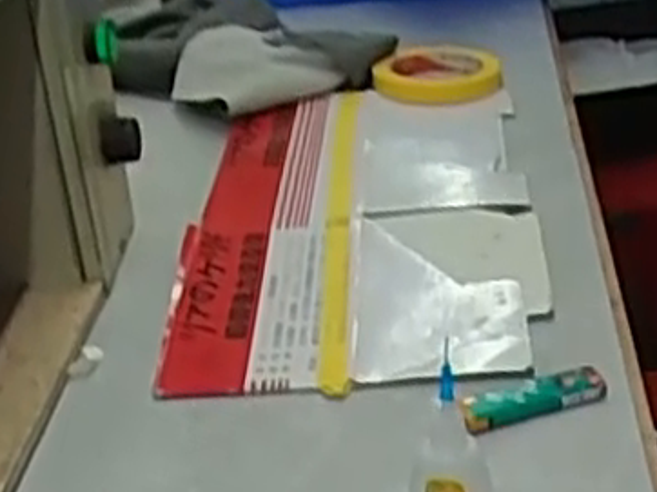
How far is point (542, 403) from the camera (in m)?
0.662
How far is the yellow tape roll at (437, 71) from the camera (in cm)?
109.4
